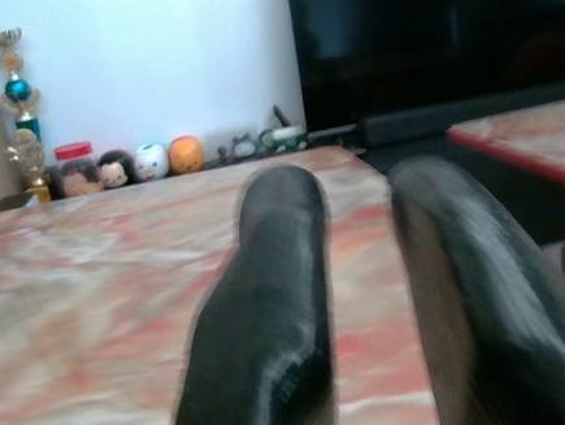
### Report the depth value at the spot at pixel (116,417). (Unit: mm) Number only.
358

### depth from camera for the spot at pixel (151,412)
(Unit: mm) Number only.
357

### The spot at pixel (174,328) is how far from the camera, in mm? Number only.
455

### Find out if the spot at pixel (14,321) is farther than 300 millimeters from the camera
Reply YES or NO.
YES.

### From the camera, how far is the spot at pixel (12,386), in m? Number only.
0.412

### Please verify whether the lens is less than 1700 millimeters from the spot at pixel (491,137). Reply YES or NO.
YES.

